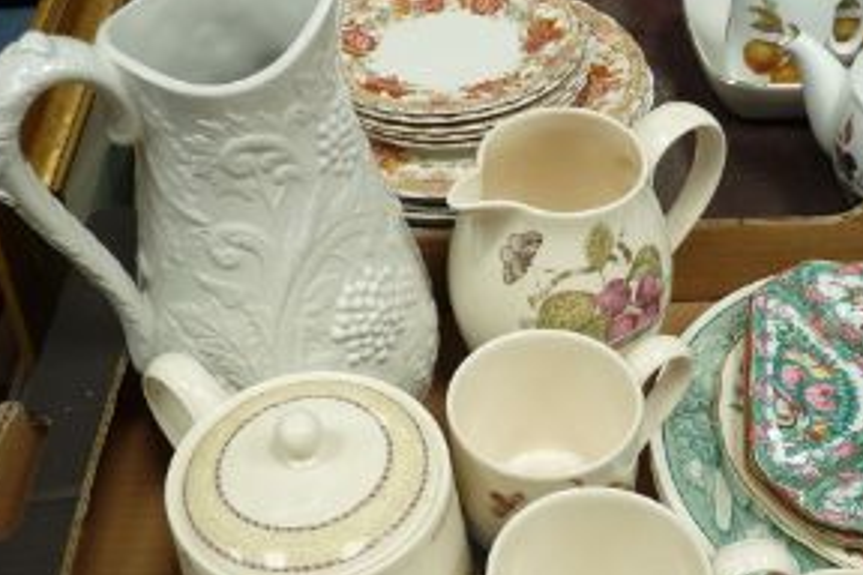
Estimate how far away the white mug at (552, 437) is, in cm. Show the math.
Edges: (446, 389), (685, 388)
Real size ≈ 12.2 cm
Size in the image = √((685 − 446)² + (389 − 388)²) = 239 px
Focal length ≈ 1230 px
Depth = focal length × real size ÷ size in the image = 1230 × 12.2 ÷ 239 = 62.8 cm
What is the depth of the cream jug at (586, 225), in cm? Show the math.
Edges: (447, 195), (715, 193)
Real size ≈ 14.2 cm
Size in the image = √((715 − 447)² + (195 − 193)²) = 268 px
Depth = focal length × real size ÷ size in the image = 1230 × 14.2 ÷ 268 = 65.2 cm
